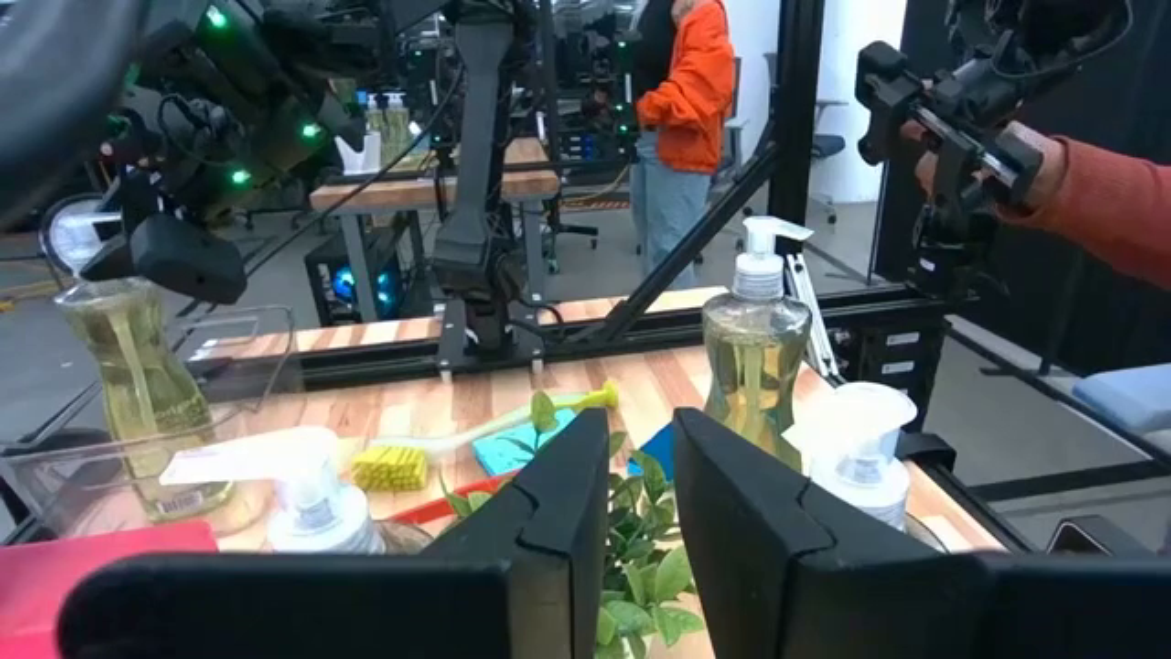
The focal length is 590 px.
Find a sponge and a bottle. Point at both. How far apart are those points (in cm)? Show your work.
Sponge: at (388, 467), depth ≈ 52.2 cm
Bottle: at (758, 321), depth ≈ 34.1 cm
Gap in the image plane ≈ 30.1 cm
Depth gap = 52.2 - 34.1 = 18.1 cm
Total distance = sqrt(gap in the image plane^2 + depth gap^2) = sqrt(30.1^2 + 18.1^2) = 35.1 cm
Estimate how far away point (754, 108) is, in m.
3.476
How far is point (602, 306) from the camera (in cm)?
85.4
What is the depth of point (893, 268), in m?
2.903
